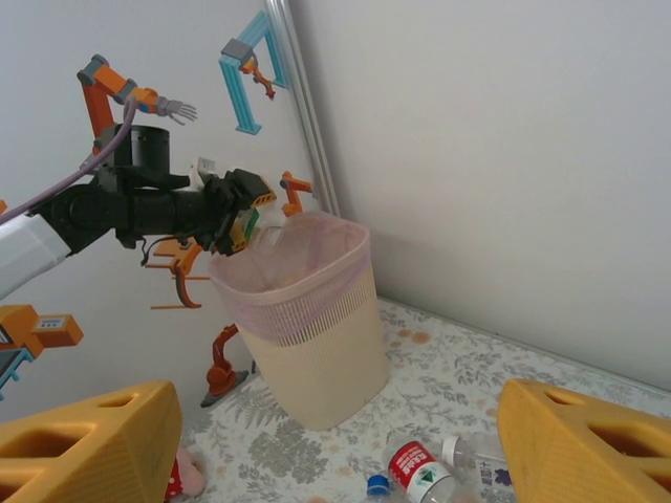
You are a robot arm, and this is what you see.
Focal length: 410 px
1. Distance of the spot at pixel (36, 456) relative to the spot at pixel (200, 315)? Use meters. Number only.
0.831
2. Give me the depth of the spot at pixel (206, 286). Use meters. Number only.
0.860
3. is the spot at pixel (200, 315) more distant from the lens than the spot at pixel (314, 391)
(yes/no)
yes
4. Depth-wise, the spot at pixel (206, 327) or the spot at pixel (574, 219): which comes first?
spot at pixel (574, 219)
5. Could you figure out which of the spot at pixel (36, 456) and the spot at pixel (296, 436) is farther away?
spot at pixel (296, 436)
